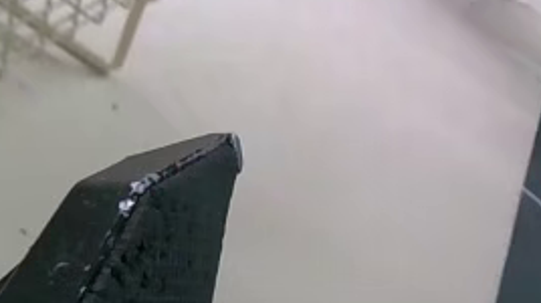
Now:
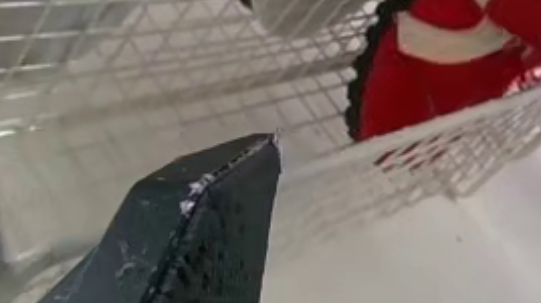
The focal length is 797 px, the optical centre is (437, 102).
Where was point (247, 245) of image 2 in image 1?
on the gripper
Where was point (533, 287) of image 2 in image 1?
hidden
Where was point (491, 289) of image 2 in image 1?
hidden
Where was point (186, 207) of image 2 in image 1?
on the gripper
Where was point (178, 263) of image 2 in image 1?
on the gripper
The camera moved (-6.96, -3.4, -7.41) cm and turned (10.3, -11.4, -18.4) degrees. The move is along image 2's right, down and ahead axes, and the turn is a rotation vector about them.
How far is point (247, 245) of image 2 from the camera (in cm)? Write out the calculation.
Match in image 1: it moves with the camera, so can't triangulate
Estimated depth ≈ 8.7 cm
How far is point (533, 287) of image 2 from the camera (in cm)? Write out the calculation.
Match in image 1: hidden, so can't triangulate
Estimated depth ≈ 35.4 cm
